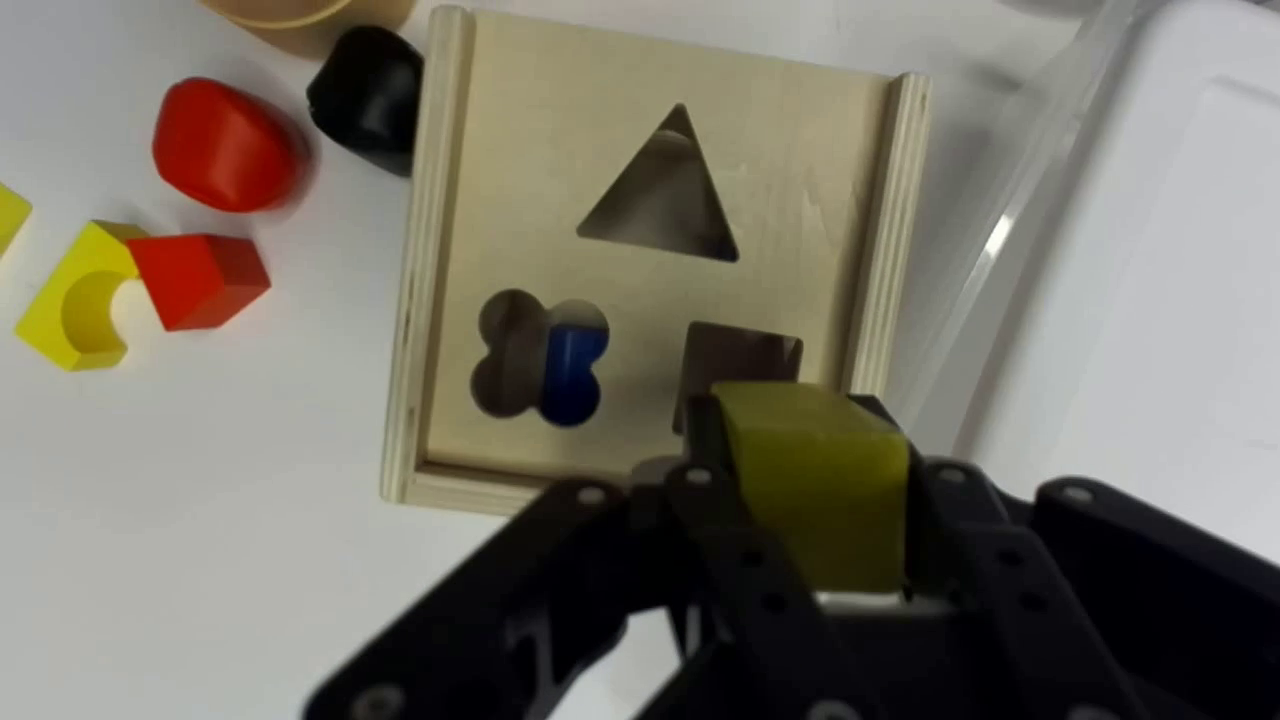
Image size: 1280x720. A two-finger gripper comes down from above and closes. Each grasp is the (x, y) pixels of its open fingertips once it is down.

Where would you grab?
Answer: [[168, 194], [322, 120]]

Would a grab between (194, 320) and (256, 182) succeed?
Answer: No

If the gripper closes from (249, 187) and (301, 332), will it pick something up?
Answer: No

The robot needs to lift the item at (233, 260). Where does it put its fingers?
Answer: [[184, 209], [234, 350]]

